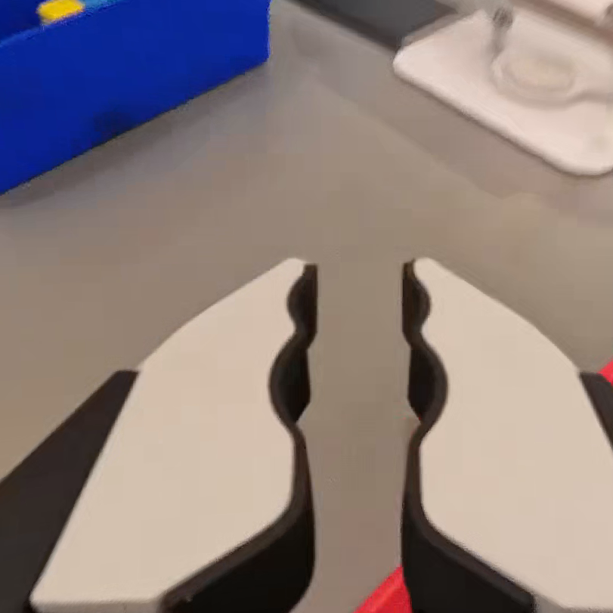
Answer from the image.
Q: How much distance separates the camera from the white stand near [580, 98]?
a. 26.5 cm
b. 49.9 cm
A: b.
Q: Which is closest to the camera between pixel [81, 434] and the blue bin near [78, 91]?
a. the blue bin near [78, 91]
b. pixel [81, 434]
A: b.
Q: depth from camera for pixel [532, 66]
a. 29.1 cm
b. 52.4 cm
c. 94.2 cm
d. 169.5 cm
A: b.
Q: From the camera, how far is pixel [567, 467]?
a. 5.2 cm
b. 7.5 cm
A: b.
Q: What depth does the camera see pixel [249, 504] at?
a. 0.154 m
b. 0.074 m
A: b.
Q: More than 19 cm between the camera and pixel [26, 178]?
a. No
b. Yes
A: b.
